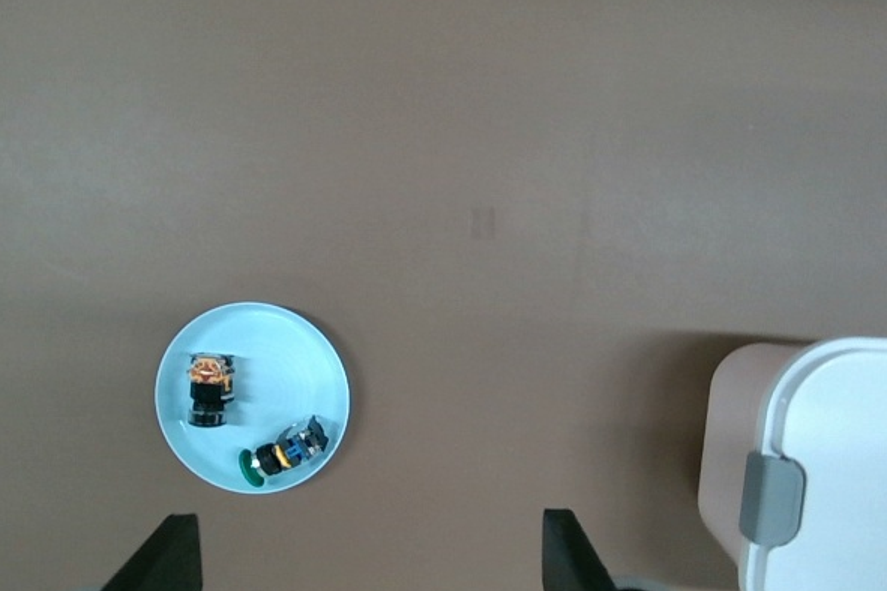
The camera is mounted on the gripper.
The lateral move that lines the hand up with the white box at (827, 464) is 11.9 in right.
The approach-axis offset between the TCP and the white box at (827, 464) is 9.3 in.
